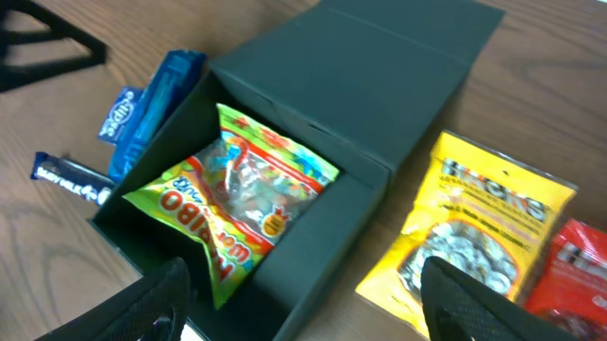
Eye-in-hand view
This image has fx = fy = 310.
<question>Which side would I find the yellow packet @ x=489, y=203 on relative to my fingers, left or right? Answer in a sentence.</question>
<answer>Relative to the gripper, the yellow packet is on the right.</answer>
<question>How far ahead of the fingertips is the yellow packet, measured along the gripper's pointing direction? Use centimetres. Answer in a sentence.</question>
<answer>Measured along the approach axis, the fingertips are short of the yellow packet by 14.9 cm.</answer>
